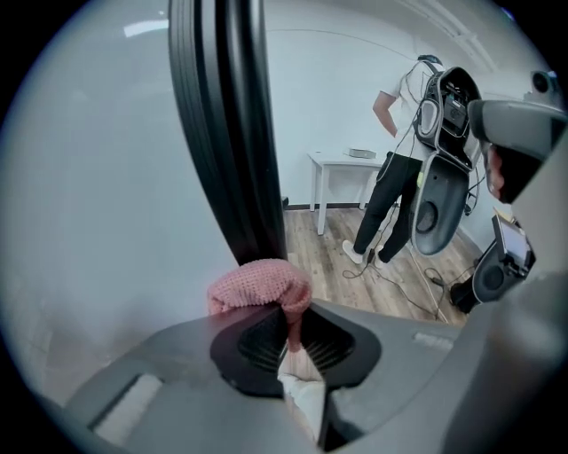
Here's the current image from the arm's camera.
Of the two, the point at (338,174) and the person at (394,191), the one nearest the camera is the person at (394,191).
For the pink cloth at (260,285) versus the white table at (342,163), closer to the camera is the pink cloth.
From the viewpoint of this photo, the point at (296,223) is 150.6 centimetres away.
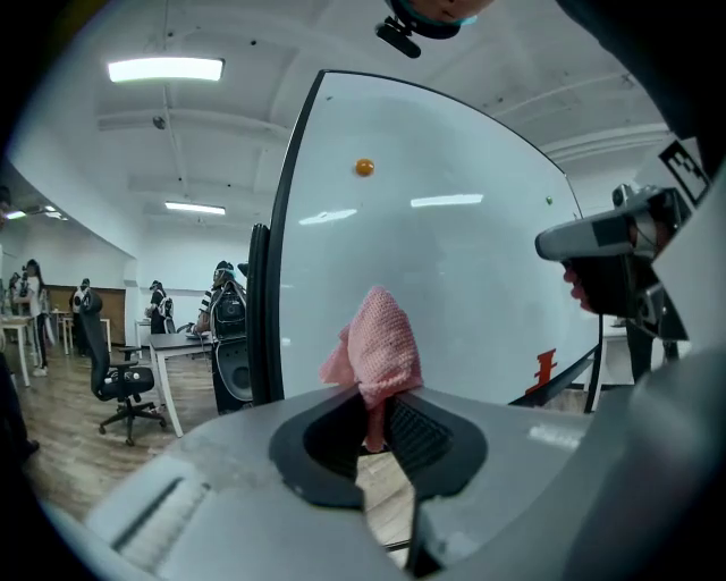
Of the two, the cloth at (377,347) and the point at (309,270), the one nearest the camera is the cloth at (377,347).
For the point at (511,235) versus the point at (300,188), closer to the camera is the point at (300,188).
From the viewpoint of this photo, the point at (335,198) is 22.7 centimetres away.
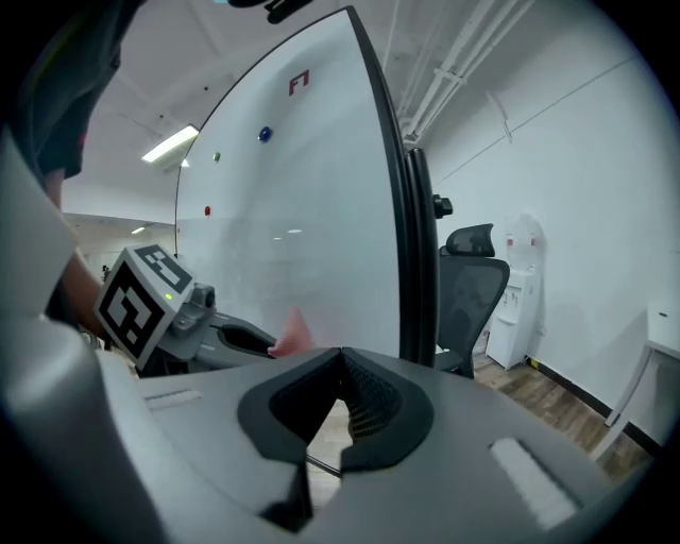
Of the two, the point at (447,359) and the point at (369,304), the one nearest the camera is the point at (369,304).
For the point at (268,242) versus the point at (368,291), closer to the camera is the point at (368,291).
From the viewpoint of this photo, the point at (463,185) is 166.1 centimetres away.
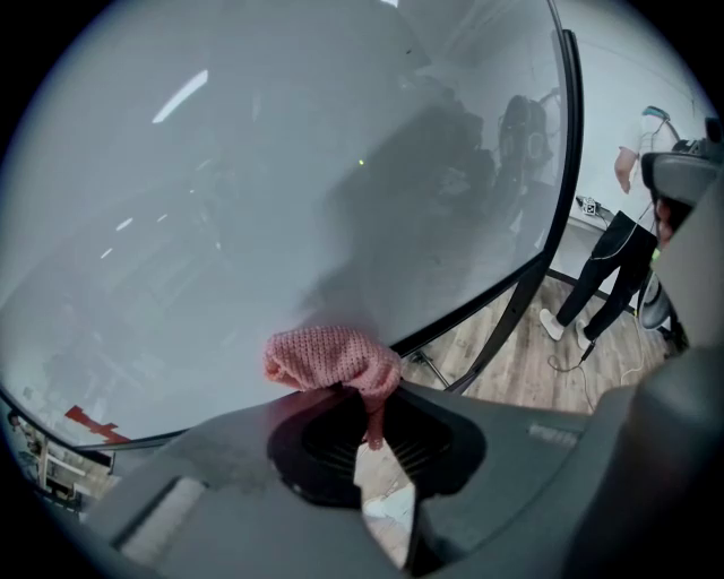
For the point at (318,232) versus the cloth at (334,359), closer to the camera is the point at (318,232).
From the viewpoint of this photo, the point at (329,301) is 8.4 centimetres away.
